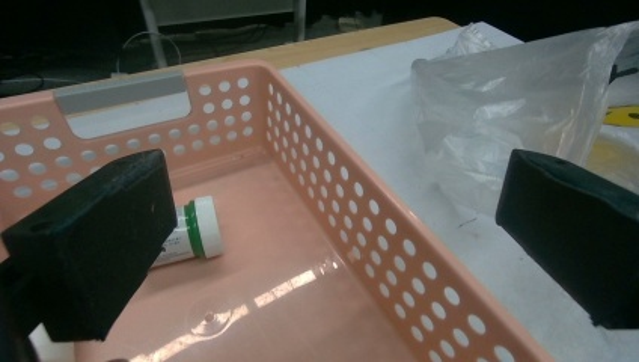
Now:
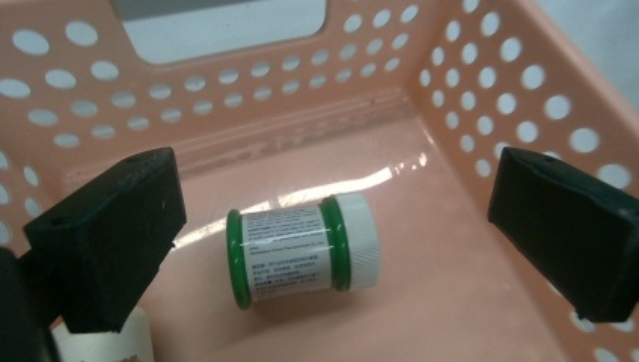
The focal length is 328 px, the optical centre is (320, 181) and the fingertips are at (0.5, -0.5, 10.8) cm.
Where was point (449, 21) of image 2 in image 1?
[268, 101]
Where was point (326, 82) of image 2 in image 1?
[204, 145]
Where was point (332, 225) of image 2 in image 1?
[188, 214]
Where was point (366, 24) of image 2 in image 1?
[218, 108]
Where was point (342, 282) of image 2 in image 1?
[200, 252]
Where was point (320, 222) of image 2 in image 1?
[182, 214]
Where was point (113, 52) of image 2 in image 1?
[58, 132]
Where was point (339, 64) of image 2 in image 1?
[209, 132]
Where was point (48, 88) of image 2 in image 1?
[16, 155]
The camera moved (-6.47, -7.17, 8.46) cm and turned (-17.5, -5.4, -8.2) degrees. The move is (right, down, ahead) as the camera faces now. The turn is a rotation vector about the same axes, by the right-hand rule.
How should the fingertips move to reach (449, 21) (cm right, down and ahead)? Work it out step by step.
Match in image 1: (268, 101)
Lens distortion: small
With the camera's turn undone = (268, 101) rotated by (17.5, 5.4, 8.2) degrees = (316, -22)
Disparity in x = 316 - 449 = -133 px
Pixels from centre = 316 - 320 = -4 px
Depth = (focal length * move right - pixels from centre * move ahead) / disparity = (328 * (-6.47) - (-4) * 8.46) / (-133) = (-2122.16 - (-33.84)) / (-133) = -2088.32 / (-133) = 15.7 cm
Right of the camera = (x - centre x) * depth / focal length = (449 - 320) * 15.7 / 328 = 6.2 cm
Down from the camera = (y - centre y) * depth / focal length = (21 - 181) * 15.7 / 328 = -7.7 cm
Offset = (right, down, depth) - fingertips = (6.2, -7.7, 15.7) - (0.5, -0.5, 10.8) = (5.7, -7.2, 4.9) cm
Is that point where the fingertips would close? no
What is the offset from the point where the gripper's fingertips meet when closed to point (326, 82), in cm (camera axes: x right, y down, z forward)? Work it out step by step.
Match in image 1: (204, 145)
Lens distortion: small
With the camera's turn undone = (204, 145) rotated by (17.5, 5.4, 8.2) degrees = (243, 24)
Disparity in x = 243 - 326 = -83 px
Pixels from centre = 243 - 320 = -77 px
Depth = (focal length * move right - pixels from centre * move ahead) / disparity = (328 * (-6.47) - (-77) * 8.46) / (-83) = (-2122.16 - (-651.42)) / (-83) = -1470.74 / (-83) = 17.7 cm
Right of the camera = (x - centre x) * depth / focal length = (326 - 320) * 17.7 / 328 = 0.3 cm
Down from the camera = (y - centre y) * depth / focal length = (82 - 181) * 17.7 / 328 = -5.3 cm
Offset = (right, down, depth) - fingertips = (0.3, -5.3, 17.7) - (0.5, -0.5, 10.8) = (-0.2, -4.8, 6.9) cm
Is that point where the fingertips would close? no
